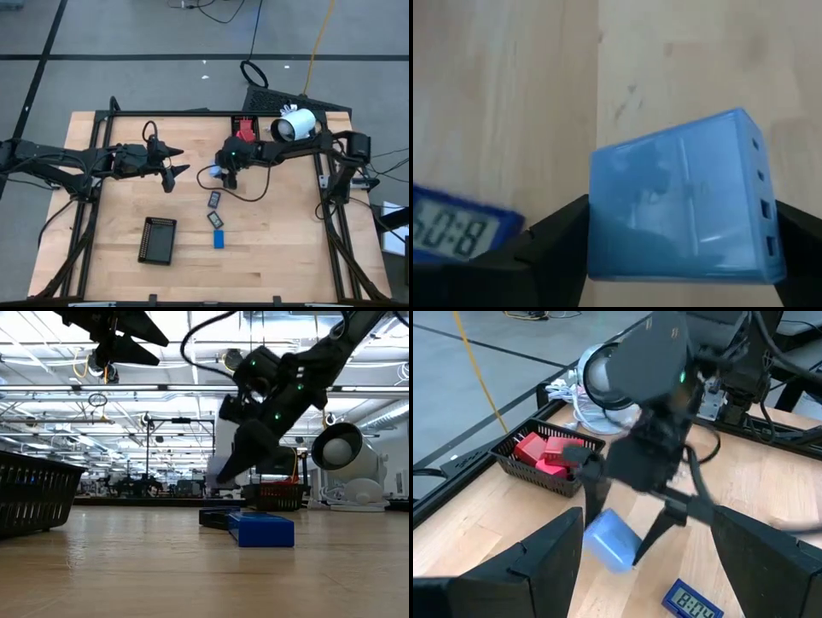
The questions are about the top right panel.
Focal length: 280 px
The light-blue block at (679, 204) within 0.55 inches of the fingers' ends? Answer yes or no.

No.

